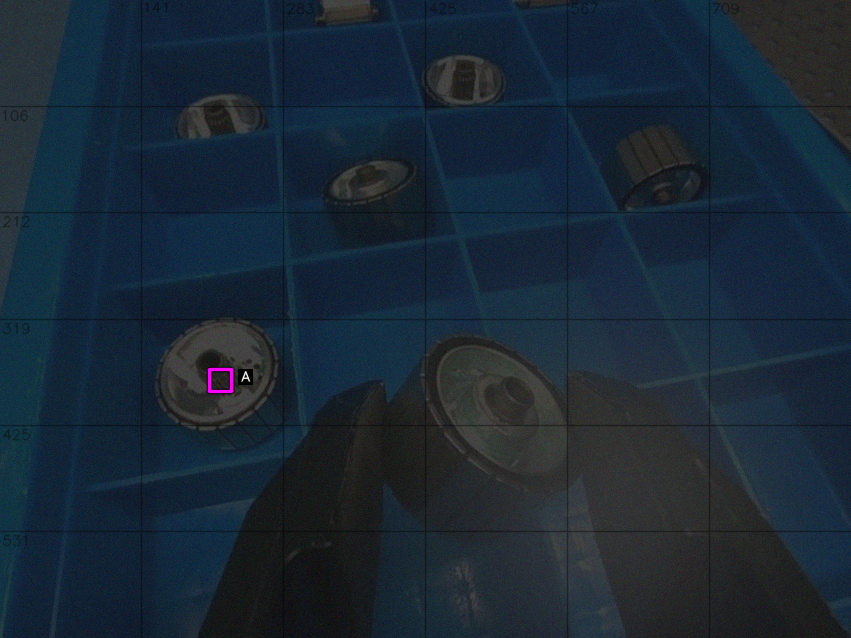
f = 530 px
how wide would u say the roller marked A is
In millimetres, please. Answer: 30
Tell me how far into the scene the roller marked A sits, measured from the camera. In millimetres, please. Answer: 133
